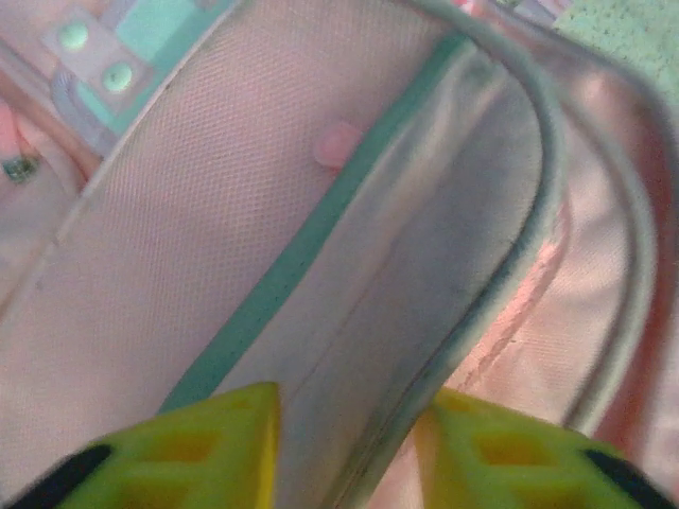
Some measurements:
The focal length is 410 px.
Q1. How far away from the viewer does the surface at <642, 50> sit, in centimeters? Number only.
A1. 28.5

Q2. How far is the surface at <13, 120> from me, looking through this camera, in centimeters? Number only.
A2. 18.5

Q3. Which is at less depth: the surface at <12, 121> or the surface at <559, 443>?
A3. surface at <559, 443>

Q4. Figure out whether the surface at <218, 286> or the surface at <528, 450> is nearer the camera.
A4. surface at <528, 450>

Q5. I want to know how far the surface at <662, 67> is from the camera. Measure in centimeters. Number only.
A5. 28.5

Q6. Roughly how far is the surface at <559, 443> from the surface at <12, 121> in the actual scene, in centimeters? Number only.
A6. 23.6

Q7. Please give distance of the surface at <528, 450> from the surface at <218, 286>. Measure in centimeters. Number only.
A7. 7.9

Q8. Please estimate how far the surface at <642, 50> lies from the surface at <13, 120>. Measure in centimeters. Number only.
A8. 38.1

